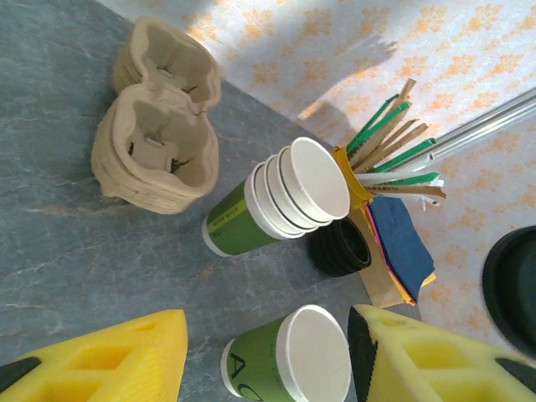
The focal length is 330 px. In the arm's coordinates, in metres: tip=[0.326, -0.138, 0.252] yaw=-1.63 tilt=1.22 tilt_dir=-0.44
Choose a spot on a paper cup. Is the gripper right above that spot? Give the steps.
Paper cup: pixel (313, 179)
Going straight down, the gripper lands at: (35, 388)
Offset right in the image ≈ 0.148 m
Offset up in the image ≈ 0.183 m
Image right, in the arm's axes = (cos(yaw), sin(yaw)) = (cos(-1.63), sin(-1.63)) = (-0.059, -0.998)
Image up, in the arm's axes = (-sin(yaw), cos(yaw)) = (0.998, -0.059)
Move = offset right × image right + offset up × image up = 0.148 × (-0.059, -0.998) + 0.183 × (0.998, -0.059) = (0.174, -0.159) m
Goal = tip + move = (0.326, -0.138) + (0.174, -0.159) = (0.500, -0.297) m
Distance to move = √(0.174² + (-0.159)²) = 0.236 m
Lined up (within 0.02 m)? 0.236 ≥ 0.02, so no
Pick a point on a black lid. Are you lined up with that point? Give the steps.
Black lid: pixel (508, 275)
Going straight down, the gripper lands at: (35, 388)
Offset right in the image ≈ 0.172 m
Offset up in the image ≈ 0.051 m
Image right, in the arm's axes = (cos(yaw), sin(yaw)) = (cos(-1.63), sin(-1.63)) = (-0.059, -0.998)
Image up, in the arm's axes = (-sin(yaw), cos(yaw)) = (0.998, -0.059)
Move = offset right × image right + offset up × image up = 0.172 × (-0.059, -0.998) + 0.051 × (0.998, -0.059) = (0.041, -0.175) m
Goal = tip + move = (0.326, -0.138) + (0.041, -0.175) = (0.367, -0.313) m
Distance to move = √(0.041² + (-0.175)²) = 0.180 m
Lined up (within 0.02 m)? 0.180 ≥ 0.02, so no
